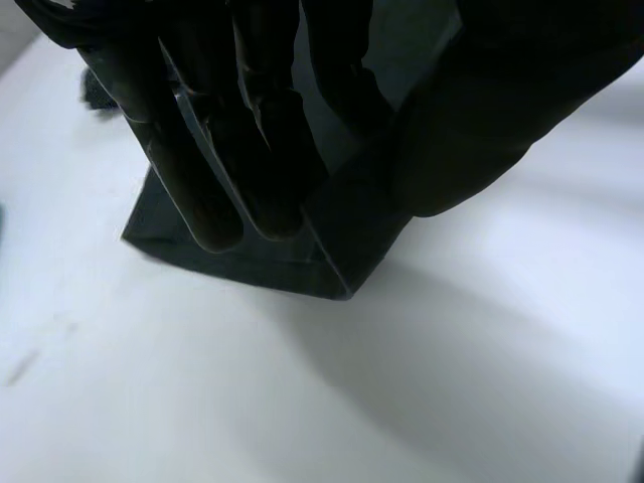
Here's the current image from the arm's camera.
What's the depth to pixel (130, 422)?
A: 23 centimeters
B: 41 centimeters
A
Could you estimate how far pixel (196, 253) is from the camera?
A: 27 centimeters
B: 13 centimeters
A
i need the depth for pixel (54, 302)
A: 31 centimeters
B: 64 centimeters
A
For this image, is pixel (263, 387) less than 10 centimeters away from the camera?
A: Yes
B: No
B
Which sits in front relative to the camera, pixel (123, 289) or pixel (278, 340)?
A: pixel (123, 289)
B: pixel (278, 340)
B
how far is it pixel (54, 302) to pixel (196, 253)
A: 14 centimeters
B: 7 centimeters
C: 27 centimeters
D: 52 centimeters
A
